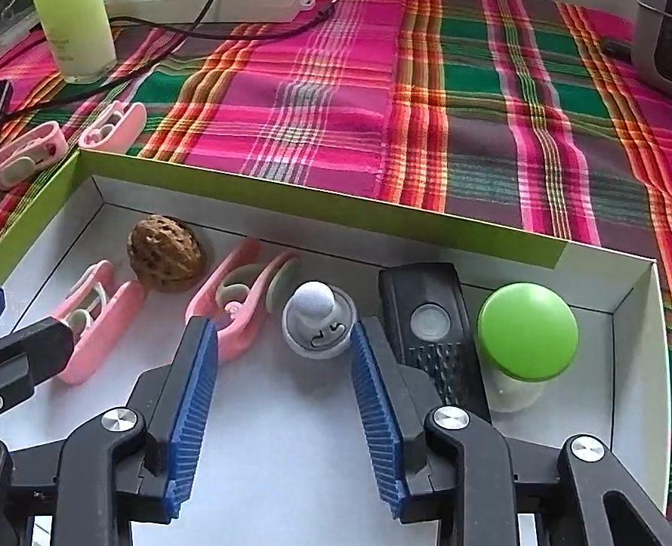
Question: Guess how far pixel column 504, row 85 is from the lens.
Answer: Roughly 260mm.

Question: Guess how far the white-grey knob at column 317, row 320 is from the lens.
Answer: Roughly 145mm.

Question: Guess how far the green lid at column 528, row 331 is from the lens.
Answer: Roughly 130mm.

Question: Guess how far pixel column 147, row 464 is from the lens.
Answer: Roughly 73mm.

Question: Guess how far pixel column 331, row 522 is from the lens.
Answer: Roughly 129mm.

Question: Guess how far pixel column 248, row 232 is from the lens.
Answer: Roughly 185mm.

